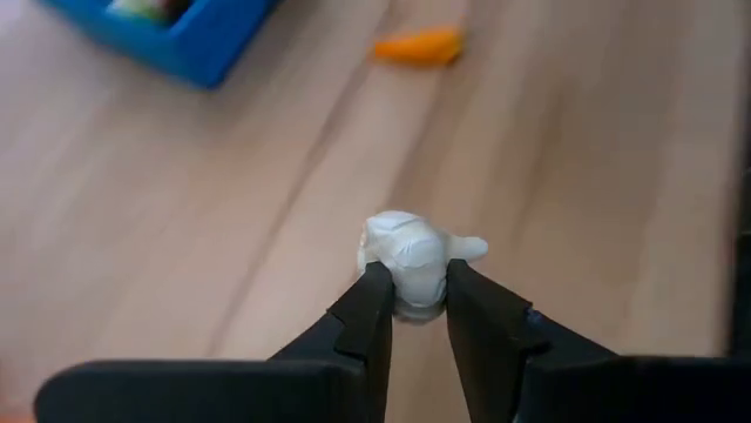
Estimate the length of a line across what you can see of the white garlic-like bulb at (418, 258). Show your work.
Actual span ≈ 2.8 cm
Edge pixels: (398, 315), (430, 226)
Span in the image = √((430 - 398)² + (315 - 226)²) = 95 px
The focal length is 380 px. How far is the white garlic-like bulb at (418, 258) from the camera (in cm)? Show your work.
Depth = focal length · actual span / span in the image = 380 · 2.8 / 95 = 11.2 cm
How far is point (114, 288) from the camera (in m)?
0.174
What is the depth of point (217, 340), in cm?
17.2
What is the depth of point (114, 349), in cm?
16.7
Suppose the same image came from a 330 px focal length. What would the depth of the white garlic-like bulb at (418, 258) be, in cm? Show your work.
Depth = focal length · actual span / span in the image = 330 · 2.8 / 95 = 9.7 cm
